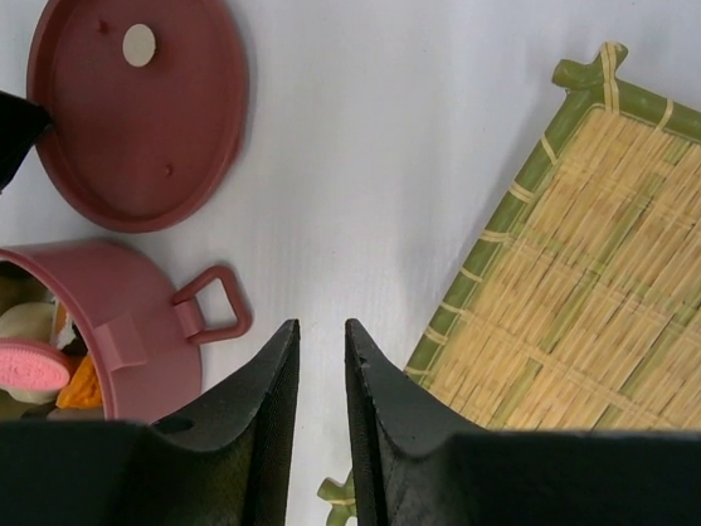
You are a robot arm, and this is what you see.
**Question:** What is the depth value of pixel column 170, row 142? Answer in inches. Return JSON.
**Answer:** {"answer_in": 10.2}

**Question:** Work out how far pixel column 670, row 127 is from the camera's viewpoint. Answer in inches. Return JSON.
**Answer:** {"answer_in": 6.8}

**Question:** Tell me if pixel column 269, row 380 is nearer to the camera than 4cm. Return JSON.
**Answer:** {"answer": false}

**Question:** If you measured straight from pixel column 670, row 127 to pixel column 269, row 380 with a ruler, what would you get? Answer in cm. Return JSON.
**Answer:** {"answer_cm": 16.3}

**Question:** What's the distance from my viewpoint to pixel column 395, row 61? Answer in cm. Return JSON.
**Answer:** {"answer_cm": 21.7}

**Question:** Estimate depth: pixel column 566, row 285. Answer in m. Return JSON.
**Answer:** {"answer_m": 0.198}

